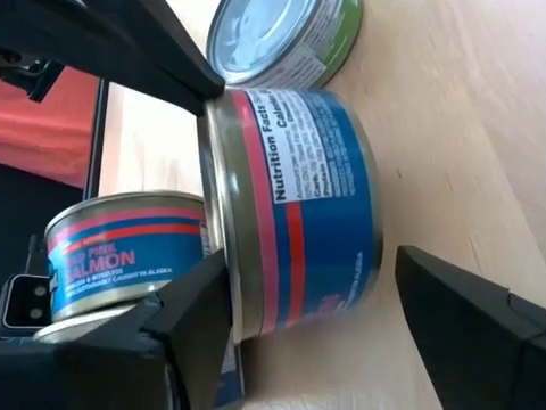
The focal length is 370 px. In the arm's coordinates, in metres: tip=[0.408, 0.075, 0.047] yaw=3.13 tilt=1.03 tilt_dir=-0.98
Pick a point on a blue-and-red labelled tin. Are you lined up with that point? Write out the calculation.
Blue-and-red labelled tin: pixel (304, 195)
Spot straight below the gripper: (312, 270)
Error right in the picture ≈ 0.012 m (as if seen from straight overhead; perspective puts the point's pixel left of the landing spot)
Error up in the picture ≈ 0.014 m
Picture right, in the arm's axes = (cos(yaw), sin(yaw)) = (cos(3.13), sin(3.13)) = (-1.000, 0.012)
Picture up, in the arm's axes = (-sin(yaw), cos(yaw)) = (-0.012, -1.000)
Move = error right × picture right + error up × picture up = 0.012 × (-1.000, 0.012) + 0.014 × (-0.012, -1.000) = (-0.012, -0.014) m
Goal = tip + move = (0.408, 0.075) + (-0.012, -0.014) = (0.396, 0.061) m
Distance to move = √((-0.012)² + (-0.014)²) = 0.018 m
Lined up (within 0.02 m)? 0.018 < 0.02, so yes
